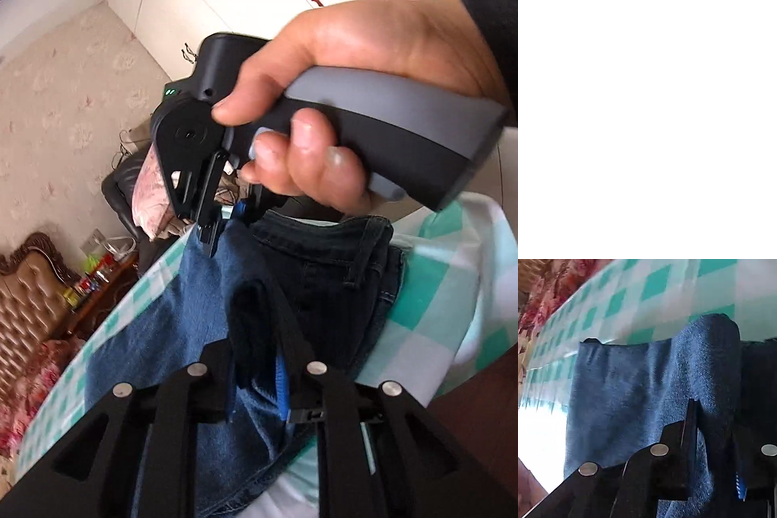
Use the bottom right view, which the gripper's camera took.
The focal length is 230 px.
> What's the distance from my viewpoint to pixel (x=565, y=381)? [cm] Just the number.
48.9
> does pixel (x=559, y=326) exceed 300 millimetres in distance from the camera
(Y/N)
Y
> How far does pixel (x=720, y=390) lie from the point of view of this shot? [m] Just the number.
0.121
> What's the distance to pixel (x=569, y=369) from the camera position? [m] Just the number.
0.492
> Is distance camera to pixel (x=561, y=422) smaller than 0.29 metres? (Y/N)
N
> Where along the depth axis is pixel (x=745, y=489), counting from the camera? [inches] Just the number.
2.7
